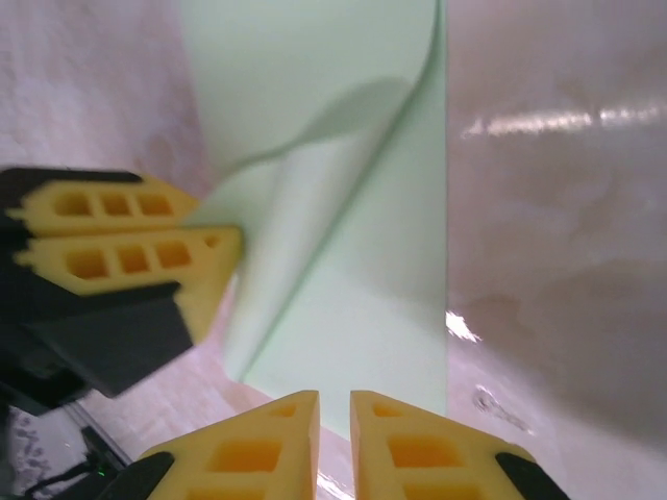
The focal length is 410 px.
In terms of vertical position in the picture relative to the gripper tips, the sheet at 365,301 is further up.
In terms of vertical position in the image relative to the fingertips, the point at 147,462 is further down.
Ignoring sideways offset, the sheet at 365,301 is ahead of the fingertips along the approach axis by 1.3 in.
